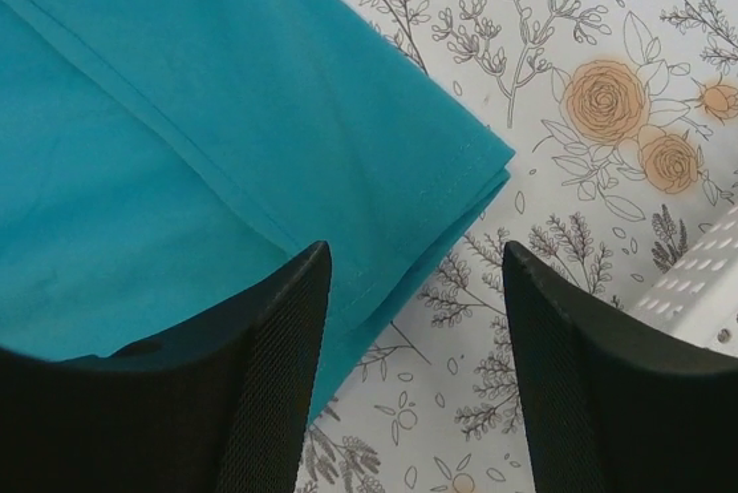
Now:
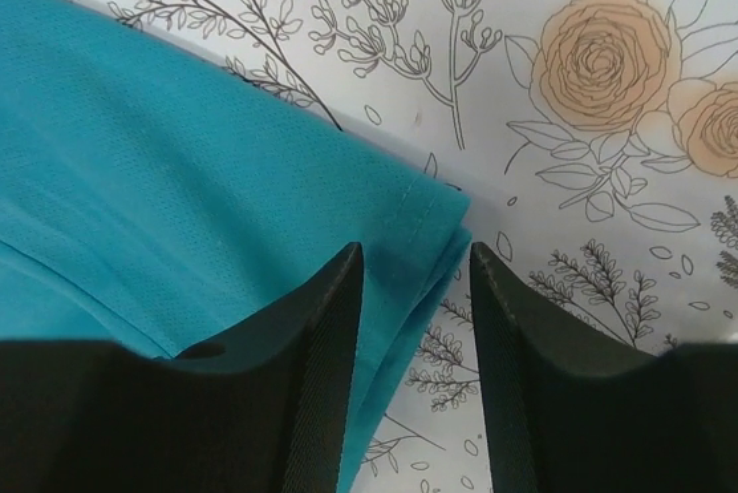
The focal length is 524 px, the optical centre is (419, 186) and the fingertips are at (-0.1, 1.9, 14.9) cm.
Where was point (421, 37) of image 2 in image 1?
[502, 52]
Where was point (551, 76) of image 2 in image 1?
[574, 99]
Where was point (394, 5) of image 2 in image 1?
[492, 28]
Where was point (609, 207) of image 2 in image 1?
[593, 193]
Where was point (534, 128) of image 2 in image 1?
[557, 127]
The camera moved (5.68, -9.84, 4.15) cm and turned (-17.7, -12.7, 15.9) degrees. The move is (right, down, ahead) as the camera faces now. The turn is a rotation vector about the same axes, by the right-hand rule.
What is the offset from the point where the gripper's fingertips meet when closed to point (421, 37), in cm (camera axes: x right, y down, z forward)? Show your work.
In image 1: (502, 52)
Lens distortion: small
Without the rotation = (502, 52) rotated by (17.7, 12.7, -15.9) degrees = (574, -197)
Shift in y = -197 - 37 = -234 px
Pixels from centre = -197 - 186 = -383 px
Depth = (focal length · move down - pixels from centre · move ahead) / shift = (524 · (-9.84) - (-383) · 4.15) / (-234) = (-5156.16 - (-1589.45)) / (-234) = -3566.71 / (-234) = 15.2 cm
Right of the camera = (x - centre x) · depth / focal length = (421 - 419) · 15.2 / 524 = 0.1 cm
Down from the camera = (y - centre y) · depth / focal length = (37 - 186) · 15.2 / 524 = -4.3 cm
Offset = (right, down, depth) - fingertips = (0.1, -4.3, 15.2) - (-0.1, 1.9, 14.9) = (0.2, -6.2, 0.3) cm
Is that point where the fingertips would close? no
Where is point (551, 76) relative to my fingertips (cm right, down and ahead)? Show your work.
In image 1: (574, 99)
Lens distortion: small
Without the rotation = (574, 99) rotated by (17.7, 12.7, -15.9) degrees = (677, -170)
Shift in y = -170 - 76 = -246 px
Pixels from centre = -170 - 186 = -356 px
Depth = (focal length · move down - pixels from centre · move ahead) / shift = (524 · (-9.84) - (-356) · 4.15) / (-246) = (-5156.16 - (-1477.4)) / (-246) = -3678.76 / (-246) = 15.0 cm
Right of the camera = (x - centre x) · depth / focal length = (551 - 419) · 15.0 / 524 = 3.8 cm
Down from the camera = (y - centre y) · depth / focal length = (76 - 186) · 15.0 / 524 = -3.1 cm
Offset = (right, down, depth) - fingertips = (3.8, -3.1, 15.0) - (-0.1, 1.9, 14.9) = (3.9, -5.0, 0.1) cm
Is that point where the fingertips would close? no
